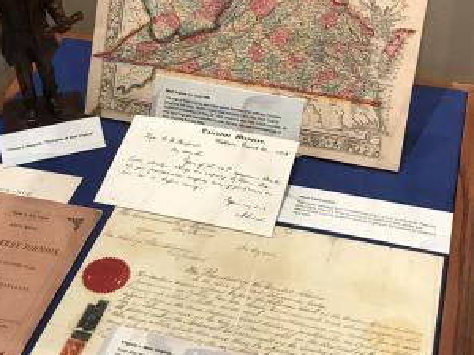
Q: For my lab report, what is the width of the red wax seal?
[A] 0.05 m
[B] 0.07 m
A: A
